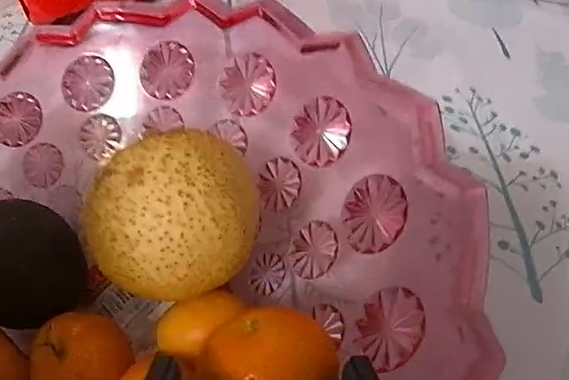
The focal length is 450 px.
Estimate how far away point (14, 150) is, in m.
0.203
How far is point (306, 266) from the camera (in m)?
0.175
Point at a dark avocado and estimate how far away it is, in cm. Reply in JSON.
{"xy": [4, 263], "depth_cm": 15.2}
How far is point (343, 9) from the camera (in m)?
0.272
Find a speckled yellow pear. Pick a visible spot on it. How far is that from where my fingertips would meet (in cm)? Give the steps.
Where the fingertips would meet: pixel (264, 372), depth ≈ 12.9 cm
Speckled yellow pear: pixel (170, 215), depth ≈ 13.5 cm
Forward = object depth - fingertip depth = 13.5 - 12.9 = 0.6 cm
Right of the fingertips ≈ -2.9 cm
Down from the fingertips ≈ -4.7 cm
Straight-line distance = √(forward² + right² + down²) = √(0.6² + (-2.9)² + (-4.7)²) = 5.6 cm
